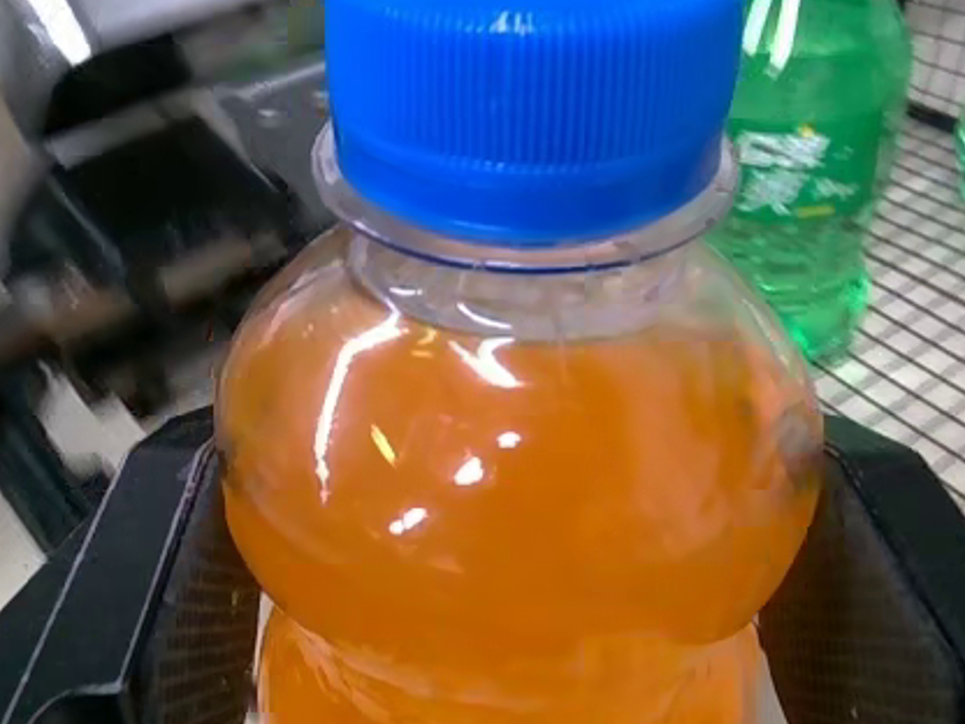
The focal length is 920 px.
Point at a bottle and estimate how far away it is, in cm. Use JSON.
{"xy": [520, 435], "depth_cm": 6.6}
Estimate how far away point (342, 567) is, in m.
0.069
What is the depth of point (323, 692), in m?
0.090
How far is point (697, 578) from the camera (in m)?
0.067
